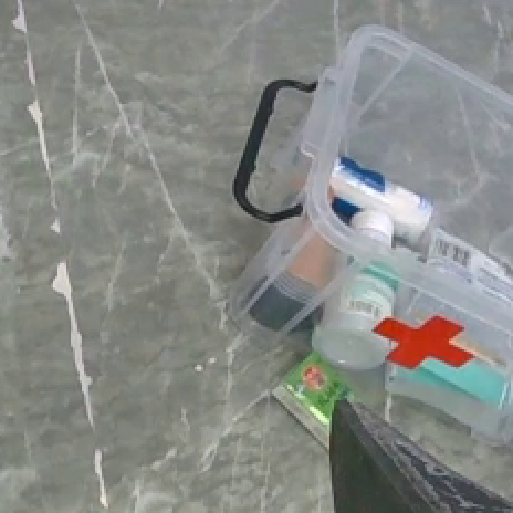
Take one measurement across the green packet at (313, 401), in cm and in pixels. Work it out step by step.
Physical size ≈ 3.5 cm
Opposite edges: (297, 419), (337, 376)
Size in pixels = √((337 − 297)² + (419 − 376)²) = 59 px
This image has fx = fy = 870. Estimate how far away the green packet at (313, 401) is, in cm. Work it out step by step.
Distance = focal length × physical size / size in pixels = 870 × 3.5 / 59 = 51.6 cm
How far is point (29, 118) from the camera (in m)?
0.537
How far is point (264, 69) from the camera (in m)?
0.636
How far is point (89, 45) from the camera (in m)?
0.583
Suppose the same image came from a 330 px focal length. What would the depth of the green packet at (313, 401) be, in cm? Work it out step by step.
Distance = focal length × physical size / size in pixels = 330 × 3.5 / 59 = 19.6 cm
